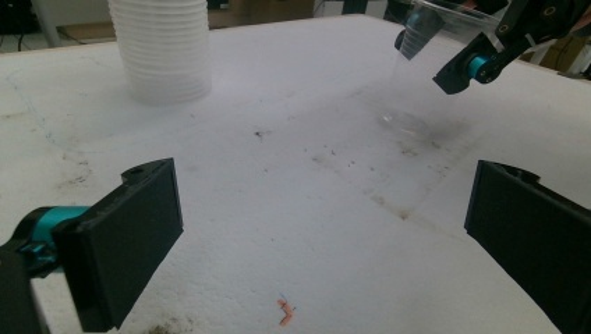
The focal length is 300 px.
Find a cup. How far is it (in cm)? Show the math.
Location: (160, 25)
Endpoints: (120, 53), (208, 48)
Size in the image = √((208 − 120)² + (53 − 48)²) = 88 px
Real size ≈ 6.6 cm
Distance = focal length × real size ÷ size in the image = 300 × 6.6 ÷ 88 = 22.5 cm
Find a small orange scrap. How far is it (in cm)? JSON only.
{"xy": [282, 302], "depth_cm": 13.1}
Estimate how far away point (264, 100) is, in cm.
27.9
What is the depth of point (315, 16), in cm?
215.3
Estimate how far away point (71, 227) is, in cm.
5.6
